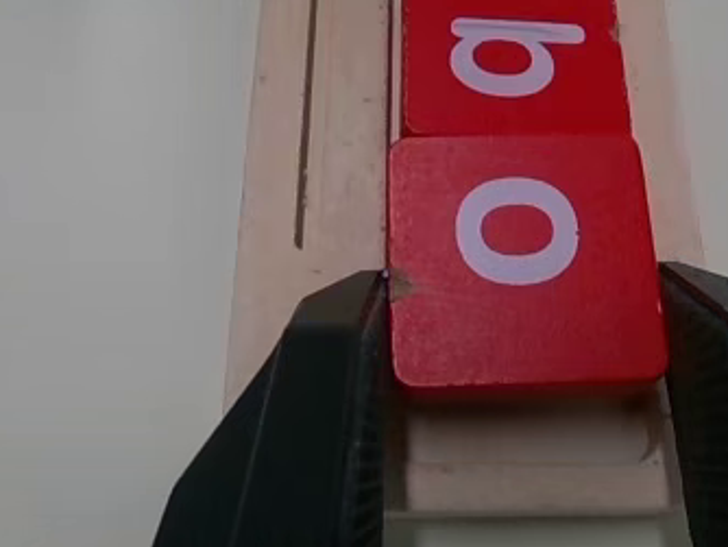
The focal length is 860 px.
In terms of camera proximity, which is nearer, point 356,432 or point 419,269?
point 356,432

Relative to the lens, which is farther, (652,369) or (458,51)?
(458,51)

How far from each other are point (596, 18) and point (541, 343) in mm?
57

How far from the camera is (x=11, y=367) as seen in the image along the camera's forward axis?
117 mm

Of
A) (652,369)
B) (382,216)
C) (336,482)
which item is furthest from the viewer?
(382,216)

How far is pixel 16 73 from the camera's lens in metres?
0.132

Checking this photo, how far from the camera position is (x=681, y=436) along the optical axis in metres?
0.091

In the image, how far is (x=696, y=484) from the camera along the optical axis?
0.086 metres

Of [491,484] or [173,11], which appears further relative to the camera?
[173,11]

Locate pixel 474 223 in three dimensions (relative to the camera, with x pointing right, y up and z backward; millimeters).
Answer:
(13, 6, -98)

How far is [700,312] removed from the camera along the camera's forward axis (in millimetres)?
84

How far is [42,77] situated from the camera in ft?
0.430

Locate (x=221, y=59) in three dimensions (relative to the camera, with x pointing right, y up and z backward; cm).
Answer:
(-2.2, 3.3, -13.2)

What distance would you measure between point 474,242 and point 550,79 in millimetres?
35

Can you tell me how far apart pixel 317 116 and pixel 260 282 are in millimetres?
26

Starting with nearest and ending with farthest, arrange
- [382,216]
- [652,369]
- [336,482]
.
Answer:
[336,482]
[652,369]
[382,216]

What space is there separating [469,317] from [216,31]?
0.068 m

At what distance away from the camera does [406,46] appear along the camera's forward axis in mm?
121

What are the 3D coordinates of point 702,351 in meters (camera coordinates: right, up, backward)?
(0.034, -0.008, -0.083)

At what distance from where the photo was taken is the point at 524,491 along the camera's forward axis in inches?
4.12

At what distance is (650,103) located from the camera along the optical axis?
0.420 ft

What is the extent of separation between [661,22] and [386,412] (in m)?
0.079

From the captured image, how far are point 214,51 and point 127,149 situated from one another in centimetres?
2.1
